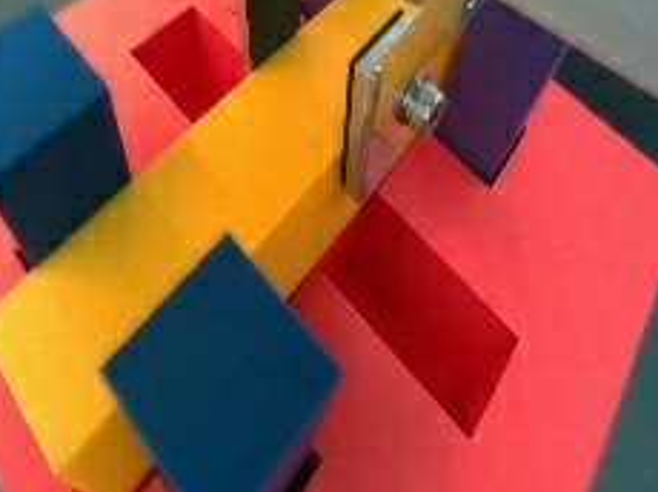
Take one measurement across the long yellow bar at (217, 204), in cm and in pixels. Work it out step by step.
True size ≈ 4.9 cm
Opposite edges: (162, 160), (304, 274)
Size in pixels = √((304 - 162)² + (274 - 160)²) = 182 px
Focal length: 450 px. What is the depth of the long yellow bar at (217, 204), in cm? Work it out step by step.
Distance = focal length × true size / size in pixels = 450 × 4.9 / 182 = 12.1 cm
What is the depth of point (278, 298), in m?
0.085
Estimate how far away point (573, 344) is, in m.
0.150
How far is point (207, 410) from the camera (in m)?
0.075
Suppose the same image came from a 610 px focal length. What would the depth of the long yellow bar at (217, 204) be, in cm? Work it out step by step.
Distance = focal length × true size / size in pixels = 610 × 4.9 / 182 = 16.4 cm
